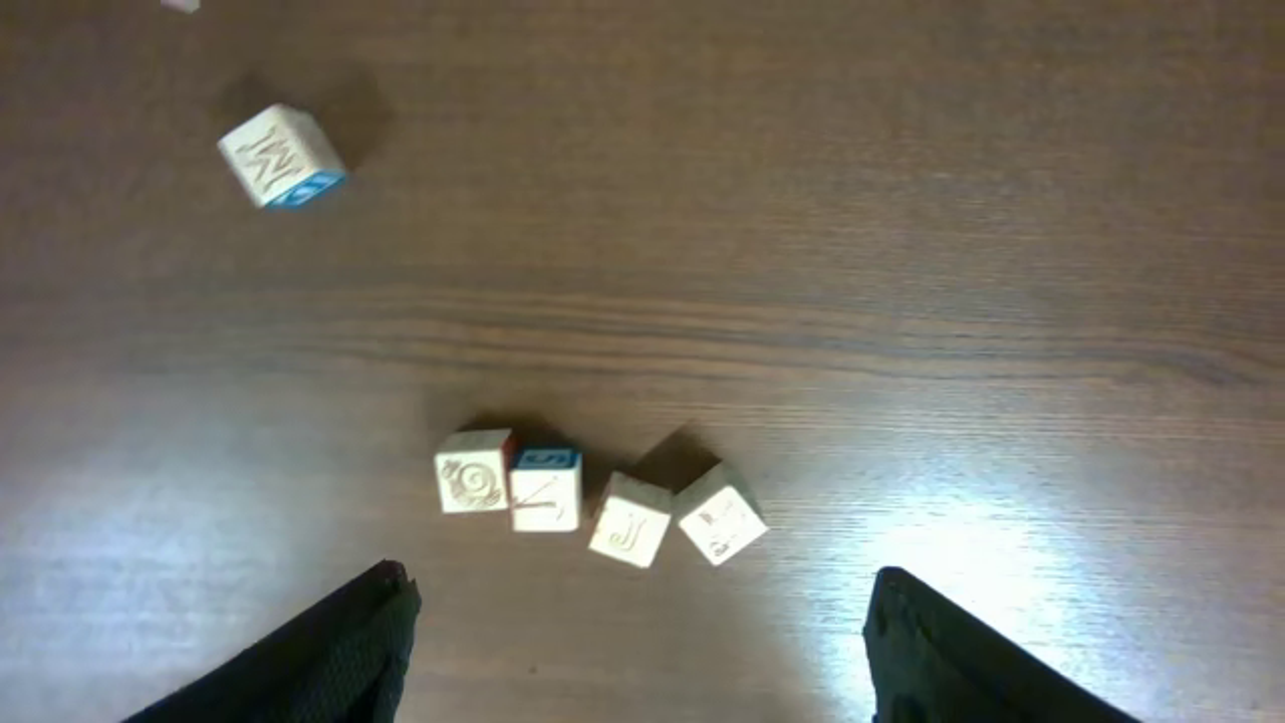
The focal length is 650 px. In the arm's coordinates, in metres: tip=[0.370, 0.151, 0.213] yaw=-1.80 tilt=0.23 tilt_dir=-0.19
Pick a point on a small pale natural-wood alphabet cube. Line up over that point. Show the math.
Small pale natural-wood alphabet cube: pixel (635, 513)
Where the gripper would land: (643, 343)
Gap right in the image ≈ -0.002 m
Gap up in the image ≈ -0.073 m
Image right, in the arm's axes = (cos(yaw), sin(yaw)) = (cos(-1.80), sin(-1.80)) = (-0.227, -0.974)
Image up, in the arm's axes = (-sin(yaw), cos(yaw)) = (0.974, -0.227)
Move = gap right × image right + gap up × image up = -0.002 × (-0.227, -0.974) + (-0.073) × (0.974, -0.227) = (-0.071, 0.019) m
New position = tip + move = (0.370, 0.151) + (-0.071, 0.019) = (0.299, 0.170) m
Length of the move = √((-0.071)² + 0.019²) = 0.073 m
Lined up already (within 0.02 m)? 0.073 ≥ 0.02, so no
